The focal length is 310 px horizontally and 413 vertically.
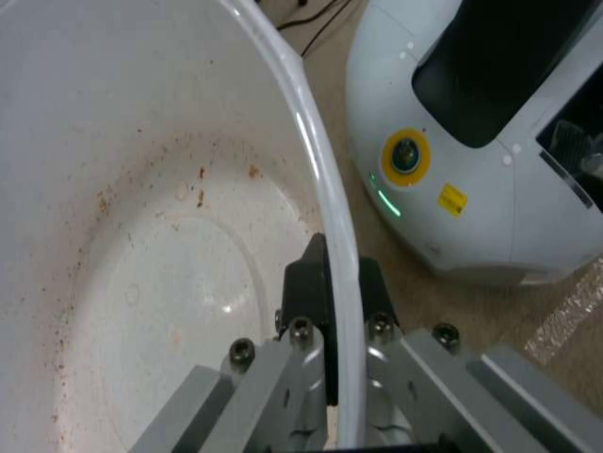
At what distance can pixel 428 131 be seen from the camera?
530mm

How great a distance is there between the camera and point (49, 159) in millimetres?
195

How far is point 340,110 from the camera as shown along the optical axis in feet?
2.833

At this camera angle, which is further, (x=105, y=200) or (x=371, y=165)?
(x=371, y=165)

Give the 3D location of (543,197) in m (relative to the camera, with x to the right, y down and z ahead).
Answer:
(0.368, -0.035, 0.469)

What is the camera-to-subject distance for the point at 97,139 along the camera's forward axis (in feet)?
0.666

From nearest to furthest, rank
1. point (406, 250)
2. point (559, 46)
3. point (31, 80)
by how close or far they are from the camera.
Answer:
point (31, 80), point (559, 46), point (406, 250)

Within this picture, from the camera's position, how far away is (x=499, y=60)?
1.667 ft

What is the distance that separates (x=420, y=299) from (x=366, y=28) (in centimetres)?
45.6

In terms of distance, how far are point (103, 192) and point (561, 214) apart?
23.09 inches

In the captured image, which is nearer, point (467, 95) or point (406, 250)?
point (467, 95)

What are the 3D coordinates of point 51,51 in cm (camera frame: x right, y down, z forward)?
(-14.5, -7.6, 17.7)

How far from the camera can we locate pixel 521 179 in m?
0.476

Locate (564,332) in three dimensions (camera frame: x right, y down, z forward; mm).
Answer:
(526, 157, 617)

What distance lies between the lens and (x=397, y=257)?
74.2 cm

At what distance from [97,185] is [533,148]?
0.569m

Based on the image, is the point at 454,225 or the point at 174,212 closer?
the point at 174,212

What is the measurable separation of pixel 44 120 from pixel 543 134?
606 millimetres

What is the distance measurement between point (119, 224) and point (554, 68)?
61.3 cm

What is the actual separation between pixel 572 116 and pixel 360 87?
0.336 metres

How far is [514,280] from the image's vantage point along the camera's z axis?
22.01 inches

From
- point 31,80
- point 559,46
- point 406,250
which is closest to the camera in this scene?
point 31,80

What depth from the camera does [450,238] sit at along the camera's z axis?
0.524 m
